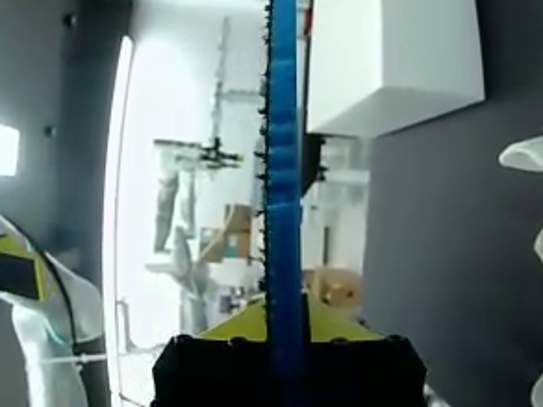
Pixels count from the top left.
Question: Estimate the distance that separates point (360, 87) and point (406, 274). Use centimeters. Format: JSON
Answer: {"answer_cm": 32.6}

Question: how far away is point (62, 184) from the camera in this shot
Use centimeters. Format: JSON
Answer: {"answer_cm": 435.2}

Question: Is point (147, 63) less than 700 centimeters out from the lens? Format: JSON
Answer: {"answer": true}

